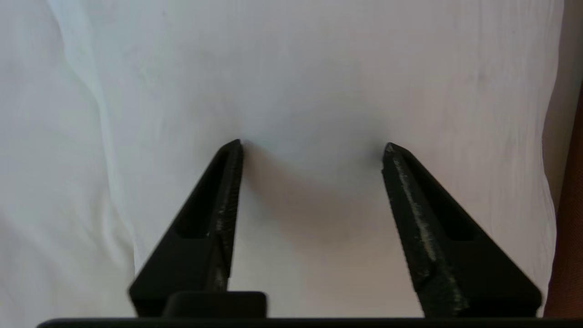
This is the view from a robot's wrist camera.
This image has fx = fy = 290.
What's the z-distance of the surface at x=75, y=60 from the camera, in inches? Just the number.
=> 8.5
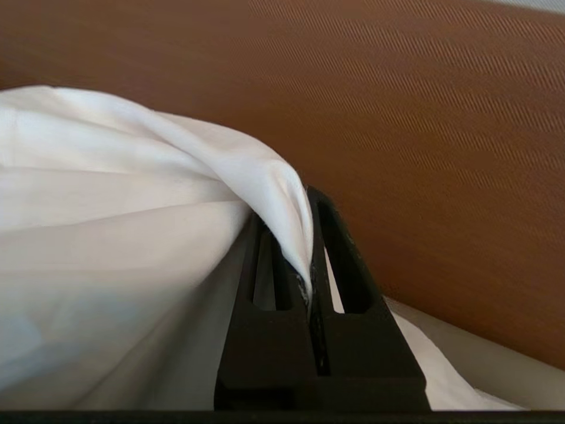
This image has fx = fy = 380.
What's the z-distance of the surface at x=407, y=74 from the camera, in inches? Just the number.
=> 11.4
